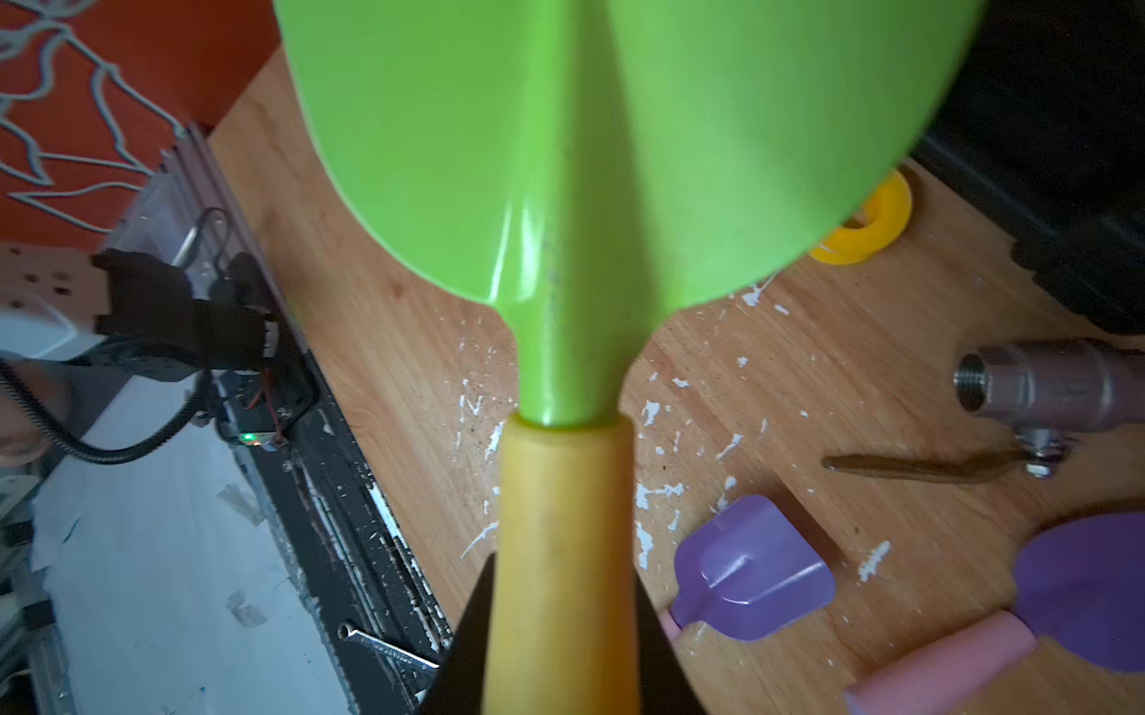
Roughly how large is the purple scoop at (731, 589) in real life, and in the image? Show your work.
True size ≈ 9.9 cm
Edge pixels: (681, 627), (802, 537)
Size in pixels = √((802 − 681)² + (627 − 537)²) = 151 px
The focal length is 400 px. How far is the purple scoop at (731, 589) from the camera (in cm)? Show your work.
Depth = focal length × true size ÷ size in pixels = 400 × 9.9 ÷ 151 = 26.2 cm
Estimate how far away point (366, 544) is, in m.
0.38
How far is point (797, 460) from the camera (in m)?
0.27
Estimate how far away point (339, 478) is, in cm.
39.7
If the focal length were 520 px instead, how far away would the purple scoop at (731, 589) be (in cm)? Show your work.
Depth = focal length × true size ÷ size in pixels = 520 × 9.9 ÷ 151 = 34.1 cm
